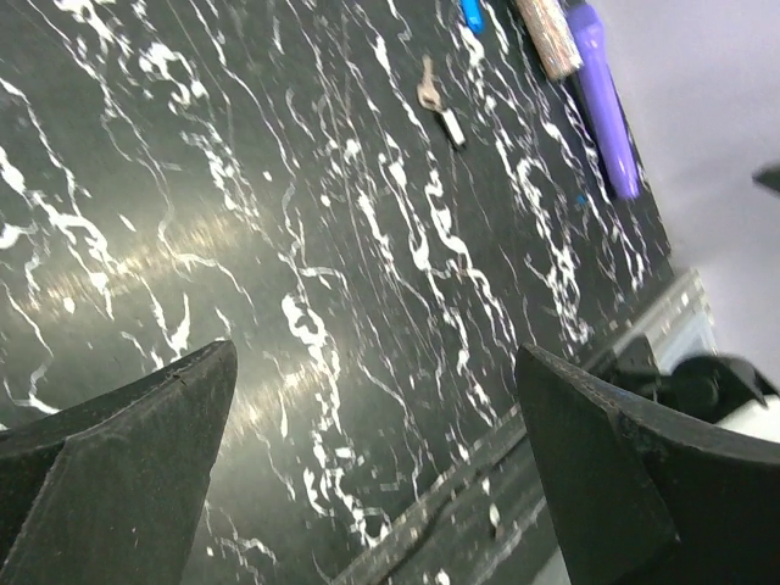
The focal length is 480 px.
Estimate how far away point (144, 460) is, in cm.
9.3
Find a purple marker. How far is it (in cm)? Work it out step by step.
Position in the image: (586, 24)
Edges: (586, 106), (617, 98)
Size in pixels = sqrt((617 - 586)^2 + (106 - 98)^2) = 32 px
Real size ≈ 3.8 cm
Distance = focal length * real size / size in pixels = 480 * 3.8 / 32 = 57.0 cm
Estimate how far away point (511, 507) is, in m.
0.460
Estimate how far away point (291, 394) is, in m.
0.345
